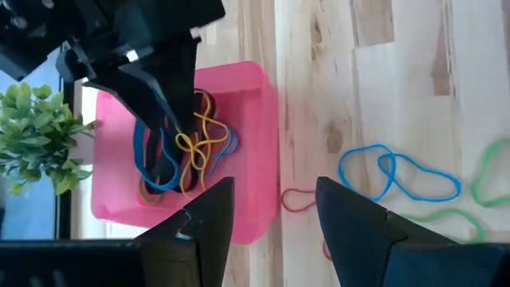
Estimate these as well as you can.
end effector to the pink bin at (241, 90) axial (inches) = 9.6
jaw tip to the potted plant distance (inches) = 14.5
shift to point the jaws at the pink bin (inches; use signs: + is right and up) = -1.2, 0.3
